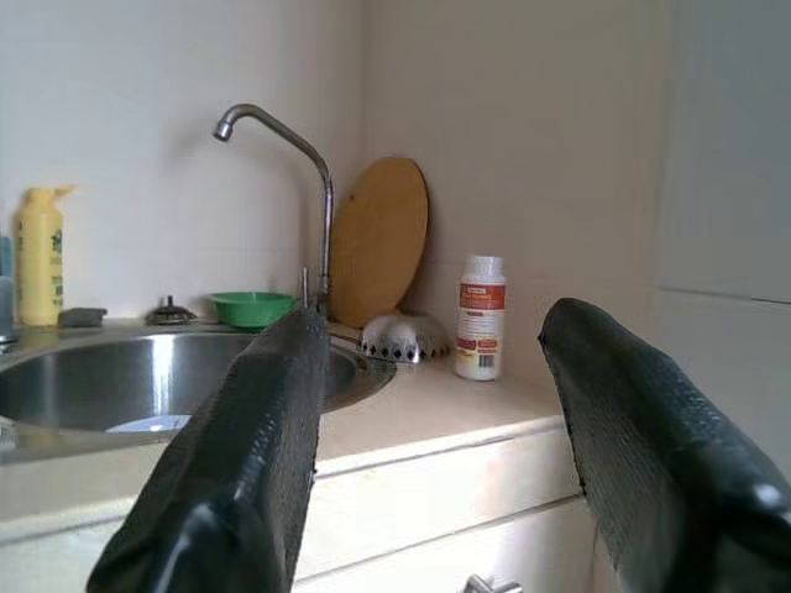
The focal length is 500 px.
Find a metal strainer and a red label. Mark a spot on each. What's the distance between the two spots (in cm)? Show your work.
Metal strainer: at (404, 337), depth ≈ 61.1 cm
Red label: at (482, 295), depth ≈ 52.3 cm
Gap across the image ≈ 9.5 cm
Depth gap = 61.1 - 52.3 = 8.8 cm
Straight-line distance = sqrt(gap across the image^2 + depth gap^2) = sqrt(9.5^2 + 8.8^2) = 12.9 cm
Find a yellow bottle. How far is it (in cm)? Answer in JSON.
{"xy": [40, 256], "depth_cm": 66.5}
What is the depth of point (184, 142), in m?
0.801
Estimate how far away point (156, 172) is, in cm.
78.3
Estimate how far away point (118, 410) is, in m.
0.648
